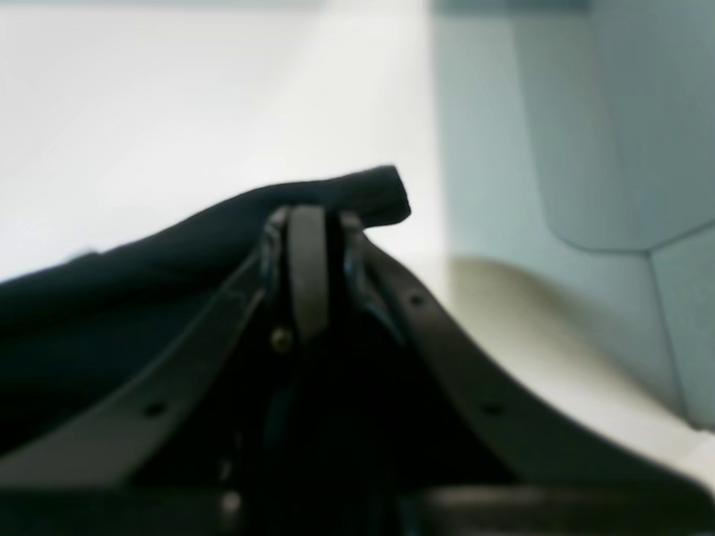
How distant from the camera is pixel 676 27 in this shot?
0.842 feet

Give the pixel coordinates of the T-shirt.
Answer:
(37,312)

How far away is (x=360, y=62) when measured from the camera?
0.983 ft

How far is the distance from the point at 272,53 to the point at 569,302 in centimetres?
26.3

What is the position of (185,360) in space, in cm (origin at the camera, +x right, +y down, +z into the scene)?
(-2.9, 1.6, 6.7)

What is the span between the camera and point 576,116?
308 millimetres

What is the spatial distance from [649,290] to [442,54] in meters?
0.216

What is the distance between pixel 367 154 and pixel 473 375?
230mm

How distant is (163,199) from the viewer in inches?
9.68

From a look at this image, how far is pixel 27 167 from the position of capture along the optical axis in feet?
0.788

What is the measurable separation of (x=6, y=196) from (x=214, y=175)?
0.125 m

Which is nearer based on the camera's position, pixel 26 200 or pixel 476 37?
pixel 26 200

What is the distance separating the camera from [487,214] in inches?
10.71

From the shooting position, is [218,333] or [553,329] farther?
[553,329]

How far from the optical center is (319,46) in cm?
30.0

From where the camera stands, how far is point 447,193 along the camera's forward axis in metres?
0.273

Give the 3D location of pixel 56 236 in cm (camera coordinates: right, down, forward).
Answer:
(-17.9, -1.9, 22.9)

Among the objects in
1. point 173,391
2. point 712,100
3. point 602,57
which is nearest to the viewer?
point 173,391

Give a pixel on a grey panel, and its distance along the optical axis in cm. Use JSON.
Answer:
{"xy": [669, 223], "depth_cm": 25.6}
